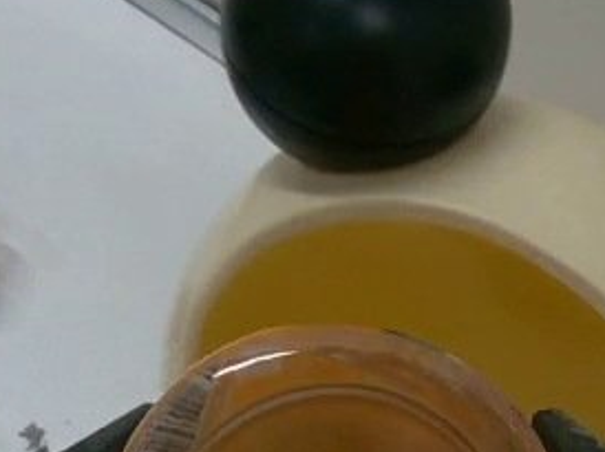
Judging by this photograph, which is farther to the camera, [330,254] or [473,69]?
[330,254]

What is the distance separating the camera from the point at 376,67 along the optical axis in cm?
20.3

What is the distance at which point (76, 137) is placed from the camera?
0.650m

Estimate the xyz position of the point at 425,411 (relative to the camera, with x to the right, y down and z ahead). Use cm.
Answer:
(1.6, 2.4, 11.1)

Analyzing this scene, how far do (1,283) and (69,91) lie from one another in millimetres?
170

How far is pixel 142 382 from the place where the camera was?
54.3 centimetres

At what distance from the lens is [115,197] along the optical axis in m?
0.623

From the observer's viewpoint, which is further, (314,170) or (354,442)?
(314,170)

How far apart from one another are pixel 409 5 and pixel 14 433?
409mm

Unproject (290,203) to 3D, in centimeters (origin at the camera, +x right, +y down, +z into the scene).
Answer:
(-0.3, -0.5, 23.3)

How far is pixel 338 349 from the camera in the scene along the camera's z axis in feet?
0.370

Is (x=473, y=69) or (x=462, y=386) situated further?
(x=473, y=69)

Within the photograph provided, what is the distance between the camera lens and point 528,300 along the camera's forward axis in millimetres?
224

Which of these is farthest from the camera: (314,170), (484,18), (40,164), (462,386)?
(40,164)

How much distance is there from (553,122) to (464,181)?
3.8cm

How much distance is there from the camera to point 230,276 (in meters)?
0.239

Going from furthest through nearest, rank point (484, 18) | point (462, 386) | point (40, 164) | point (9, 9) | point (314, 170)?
point (9, 9) > point (40, 164) > point (314, 170) > point (484, 18) > point (462, 386)

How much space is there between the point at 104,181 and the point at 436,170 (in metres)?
0.443

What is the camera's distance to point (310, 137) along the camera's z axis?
22.0cm

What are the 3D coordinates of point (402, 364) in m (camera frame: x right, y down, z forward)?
(0.013, 0.018, 0.112)

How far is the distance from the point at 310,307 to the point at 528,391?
0.222ft

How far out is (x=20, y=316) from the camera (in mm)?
561

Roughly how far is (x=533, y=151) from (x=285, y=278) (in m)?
0.076
